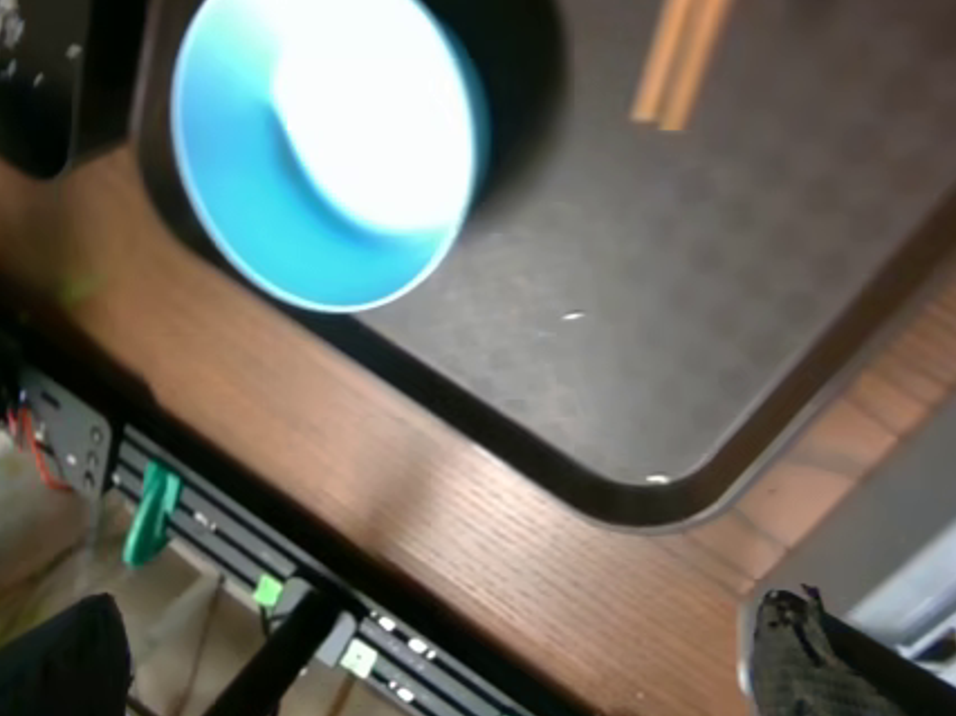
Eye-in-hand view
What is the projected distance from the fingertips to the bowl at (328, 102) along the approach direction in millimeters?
239

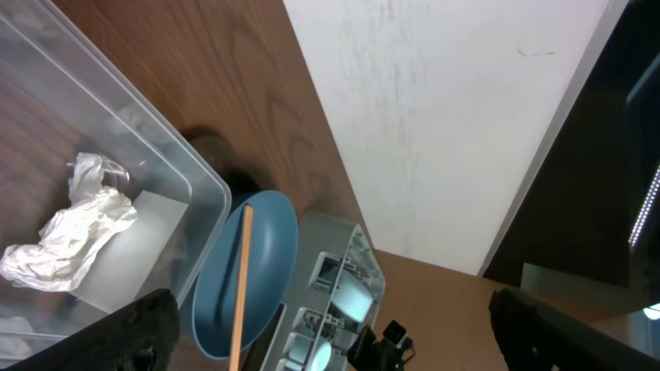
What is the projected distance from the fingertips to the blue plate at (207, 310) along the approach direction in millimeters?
226

